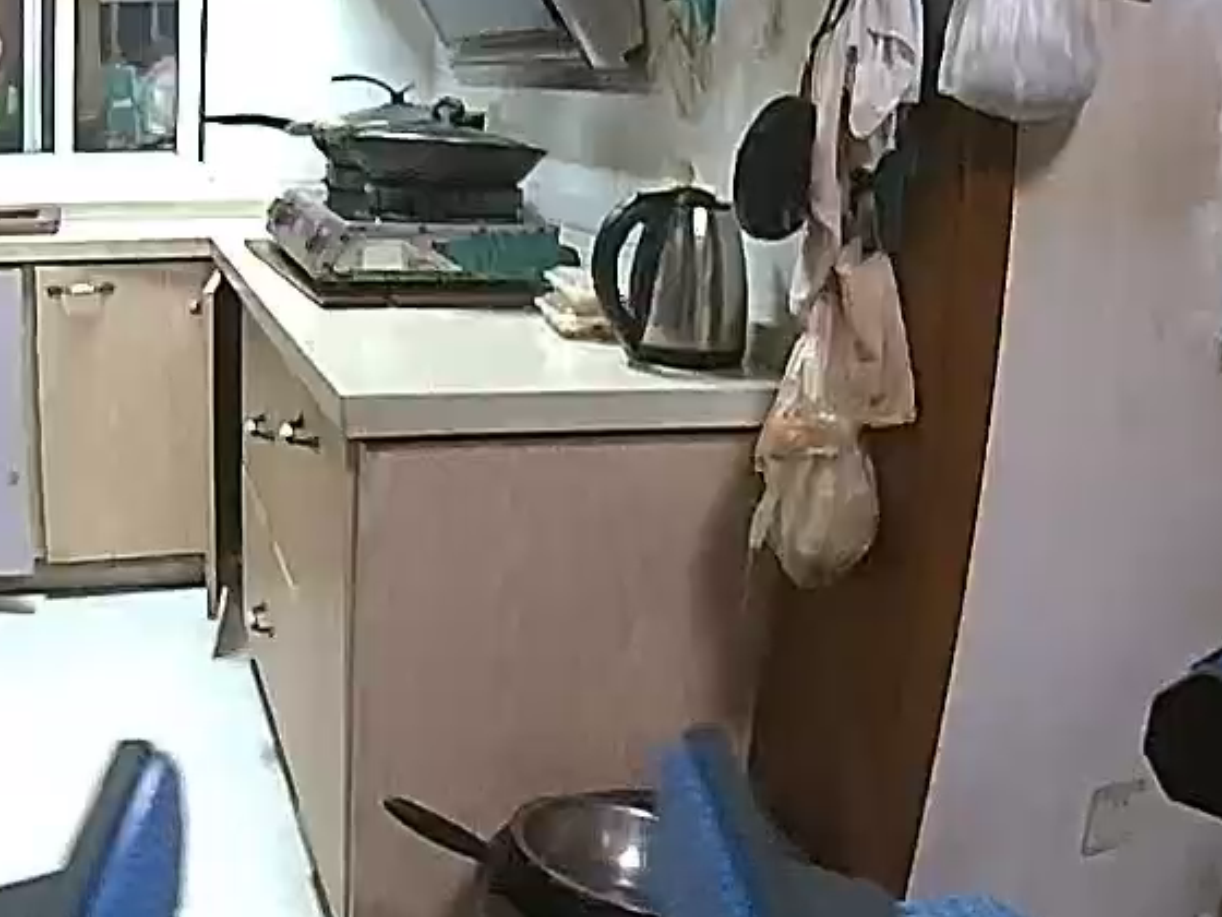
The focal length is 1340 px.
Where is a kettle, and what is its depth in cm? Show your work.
Location: (664, 265)
Edges: (592, 277), (745, 277)
Apparent size = 745 - 592 = 153 px
True size ≈ 18.8 cm
Depth = focal length * true size / apparent size = 1340 * 18.8 / 153 = 164.7 cm
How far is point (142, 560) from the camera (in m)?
2.905
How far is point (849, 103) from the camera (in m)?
1.234
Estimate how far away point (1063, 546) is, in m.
1.312
